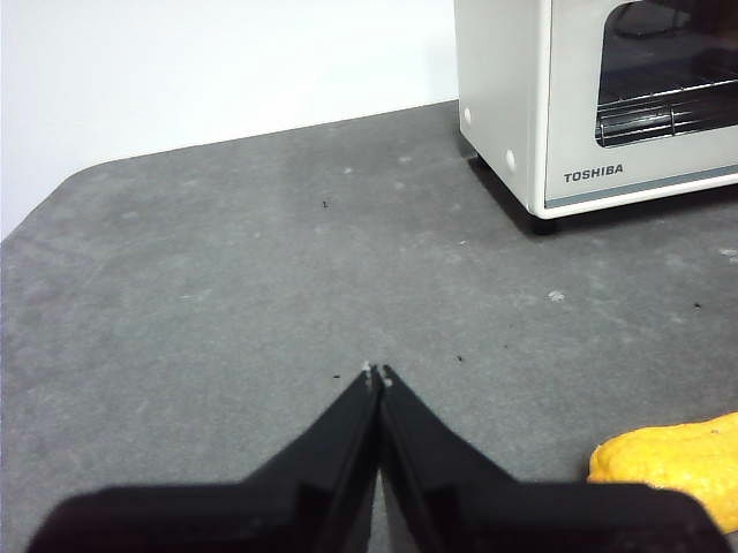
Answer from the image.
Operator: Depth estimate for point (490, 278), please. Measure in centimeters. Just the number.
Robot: 37
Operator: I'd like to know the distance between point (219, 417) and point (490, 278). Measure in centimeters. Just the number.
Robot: 20
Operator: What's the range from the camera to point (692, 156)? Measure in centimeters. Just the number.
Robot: 36
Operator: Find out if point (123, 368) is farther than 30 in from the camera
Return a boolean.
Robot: false
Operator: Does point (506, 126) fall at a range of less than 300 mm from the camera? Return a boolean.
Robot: false
